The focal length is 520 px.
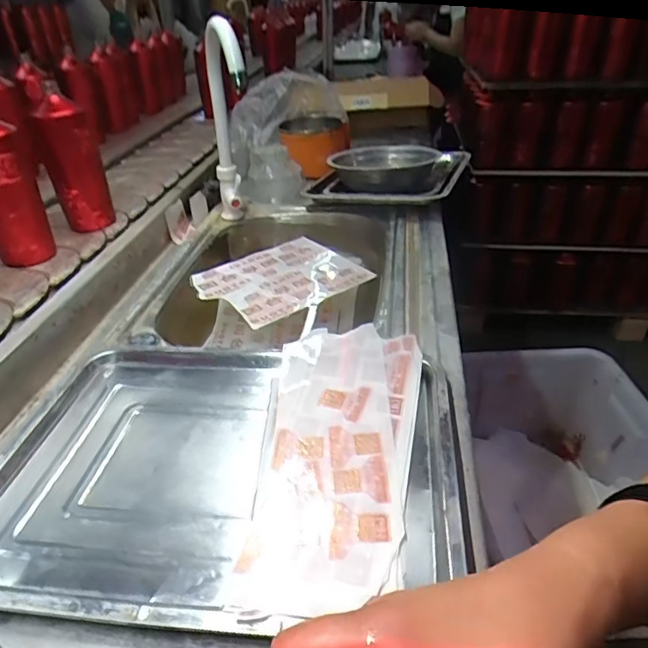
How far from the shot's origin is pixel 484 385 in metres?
1.300

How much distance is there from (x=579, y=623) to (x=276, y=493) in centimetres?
25.8

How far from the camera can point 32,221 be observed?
0.729 m

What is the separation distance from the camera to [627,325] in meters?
1.896

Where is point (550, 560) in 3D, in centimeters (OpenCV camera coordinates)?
(9.9, 10.3, 22.6)

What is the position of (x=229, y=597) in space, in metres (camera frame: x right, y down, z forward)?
(-0.061, 0.176, 0.331)

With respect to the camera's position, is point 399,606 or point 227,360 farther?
point 227,360

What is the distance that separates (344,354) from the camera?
540 millimetres

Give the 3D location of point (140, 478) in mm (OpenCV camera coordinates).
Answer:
(-158, 133, 443)

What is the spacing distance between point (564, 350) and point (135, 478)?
1.138 meters

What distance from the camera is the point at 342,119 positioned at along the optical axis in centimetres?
118.5

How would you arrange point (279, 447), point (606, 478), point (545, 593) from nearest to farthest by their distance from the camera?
1. point (545, 593)
2. point (279, 447)
3. point (606, 478)

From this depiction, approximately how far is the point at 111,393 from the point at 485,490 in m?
0.988

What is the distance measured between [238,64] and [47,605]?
62.2cm

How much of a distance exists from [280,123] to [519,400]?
896 mm

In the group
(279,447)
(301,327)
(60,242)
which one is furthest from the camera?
(60,242)

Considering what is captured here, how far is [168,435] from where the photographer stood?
481mm

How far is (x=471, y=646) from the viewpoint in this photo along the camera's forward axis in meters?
0.191

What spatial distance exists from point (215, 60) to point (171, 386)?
0.506 meters

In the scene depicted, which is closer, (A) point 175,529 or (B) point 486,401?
(A) point 175,529

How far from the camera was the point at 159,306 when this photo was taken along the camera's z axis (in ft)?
2.281

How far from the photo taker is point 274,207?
38.96 inches

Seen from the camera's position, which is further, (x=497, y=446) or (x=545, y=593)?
(x=497, y=446)
